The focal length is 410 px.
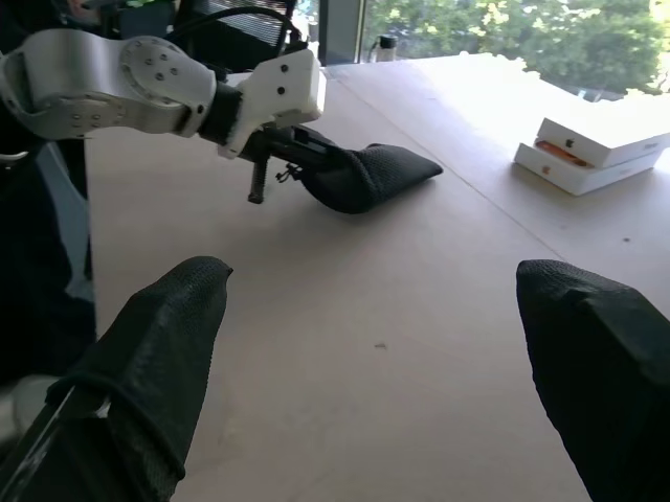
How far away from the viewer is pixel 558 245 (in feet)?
1.296

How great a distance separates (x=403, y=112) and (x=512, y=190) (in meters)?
0.227

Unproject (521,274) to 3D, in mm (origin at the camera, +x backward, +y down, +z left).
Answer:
(-94, 6, -43)

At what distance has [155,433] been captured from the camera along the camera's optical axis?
62 mm

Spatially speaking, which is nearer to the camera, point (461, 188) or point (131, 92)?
point (131, 92)

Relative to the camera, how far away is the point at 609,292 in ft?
0.233

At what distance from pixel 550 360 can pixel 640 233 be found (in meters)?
0.431

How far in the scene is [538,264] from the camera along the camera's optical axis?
0.302 feet

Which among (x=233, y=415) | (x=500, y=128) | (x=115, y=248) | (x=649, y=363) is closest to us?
(x=649, y=363)

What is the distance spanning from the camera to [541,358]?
0.085m

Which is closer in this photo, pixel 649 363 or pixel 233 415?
pixel 649 363

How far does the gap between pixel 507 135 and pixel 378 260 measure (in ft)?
1.112

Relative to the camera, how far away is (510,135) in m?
0.576

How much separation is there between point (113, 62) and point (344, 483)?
30.5cm

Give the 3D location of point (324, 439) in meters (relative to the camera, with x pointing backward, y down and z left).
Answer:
(-0.239, 0.110, 0.004)

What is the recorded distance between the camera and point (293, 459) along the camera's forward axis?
0.755 feet

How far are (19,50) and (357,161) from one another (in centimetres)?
26.4

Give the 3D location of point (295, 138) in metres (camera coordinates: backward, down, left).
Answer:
(-0.361, -0.097, 0.031)

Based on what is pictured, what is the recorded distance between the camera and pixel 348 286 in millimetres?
337

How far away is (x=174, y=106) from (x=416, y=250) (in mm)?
232

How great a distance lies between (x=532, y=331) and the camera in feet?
0.293

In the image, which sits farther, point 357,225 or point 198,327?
point 357,225

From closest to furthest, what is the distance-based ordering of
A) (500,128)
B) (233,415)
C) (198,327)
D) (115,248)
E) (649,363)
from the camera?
(649,363)
(198,327)
(233,415)
(115,248)
(500,128)
